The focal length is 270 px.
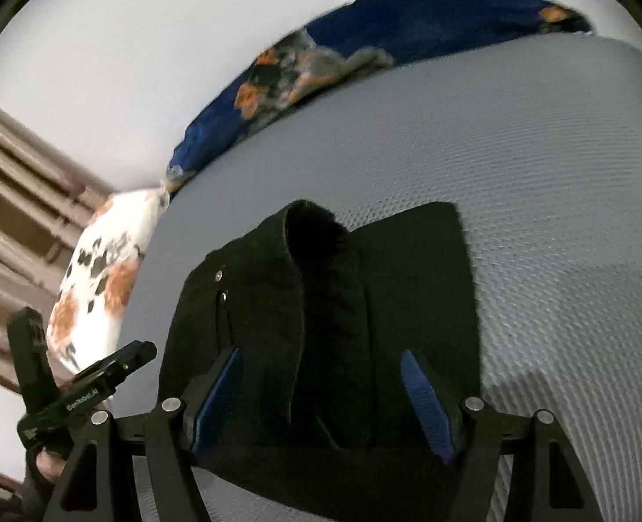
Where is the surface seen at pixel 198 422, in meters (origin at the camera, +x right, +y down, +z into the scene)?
(-0.036, 0.046, 0.062)

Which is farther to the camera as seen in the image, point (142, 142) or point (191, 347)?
point (142, 142)

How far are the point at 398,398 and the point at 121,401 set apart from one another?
0.536 metres

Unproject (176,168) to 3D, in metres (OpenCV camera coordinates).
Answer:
(-0.370, -0.242, 0.595)

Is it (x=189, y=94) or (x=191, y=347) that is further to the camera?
(x=189, y=94)

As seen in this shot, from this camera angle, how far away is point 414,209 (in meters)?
0.179

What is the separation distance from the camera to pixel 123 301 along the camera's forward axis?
0.565 m

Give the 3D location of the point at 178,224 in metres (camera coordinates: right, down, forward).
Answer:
(-0.304, -0.081, 0.518)

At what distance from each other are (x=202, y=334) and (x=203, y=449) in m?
0.156

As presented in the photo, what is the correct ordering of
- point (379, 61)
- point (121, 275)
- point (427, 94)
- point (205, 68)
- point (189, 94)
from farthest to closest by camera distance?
point (121, 275), point (189, 94), point (205, 68), point (379, 61), point (427, 94)

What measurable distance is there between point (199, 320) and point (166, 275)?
284mm

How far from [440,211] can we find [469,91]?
166mm

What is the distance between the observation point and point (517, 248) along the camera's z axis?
12.9 cm

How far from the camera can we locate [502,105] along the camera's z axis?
0.176 meters

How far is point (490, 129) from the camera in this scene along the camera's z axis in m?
0.174

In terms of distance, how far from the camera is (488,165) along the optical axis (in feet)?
0.536

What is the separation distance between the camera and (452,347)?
0.123m

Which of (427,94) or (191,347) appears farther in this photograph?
(427,94)

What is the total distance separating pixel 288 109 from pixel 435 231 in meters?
0.395

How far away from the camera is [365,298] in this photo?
0.540 feet

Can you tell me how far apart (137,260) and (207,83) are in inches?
18.97

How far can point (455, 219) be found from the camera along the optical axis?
0.159 metres

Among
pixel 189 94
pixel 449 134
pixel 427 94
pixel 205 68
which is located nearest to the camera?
pixel 449 134
